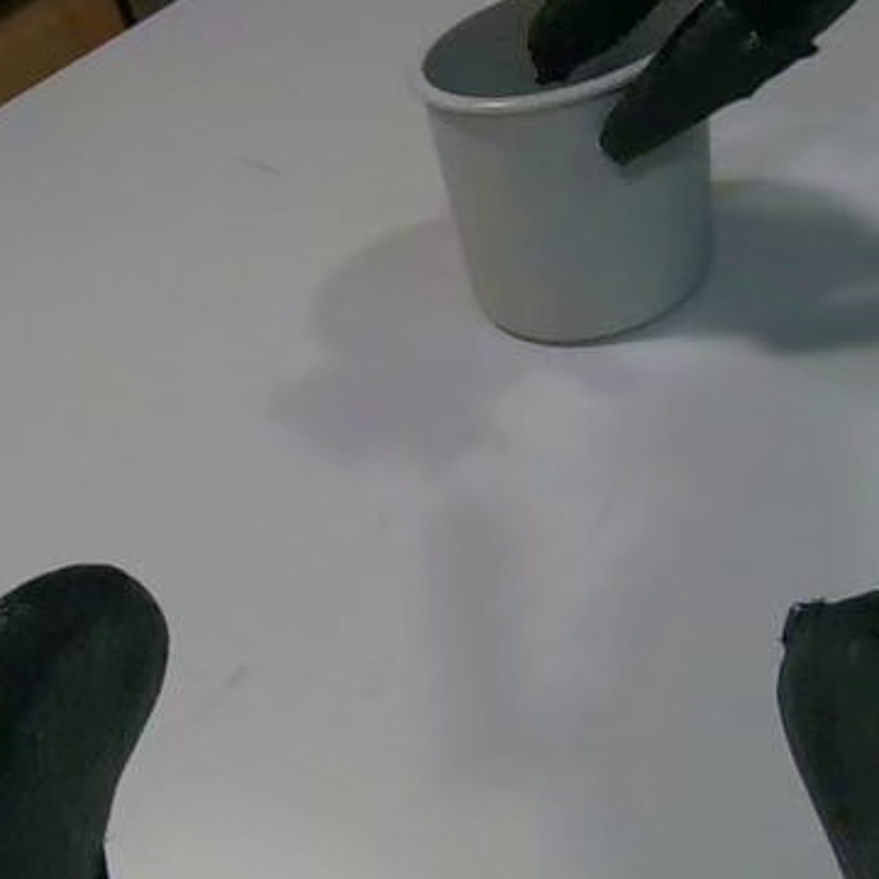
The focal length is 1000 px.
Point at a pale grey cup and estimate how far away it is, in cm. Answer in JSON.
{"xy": [582, 245], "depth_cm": 27.4}
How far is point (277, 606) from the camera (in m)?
0.26
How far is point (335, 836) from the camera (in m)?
0.21
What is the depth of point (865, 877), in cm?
8.6
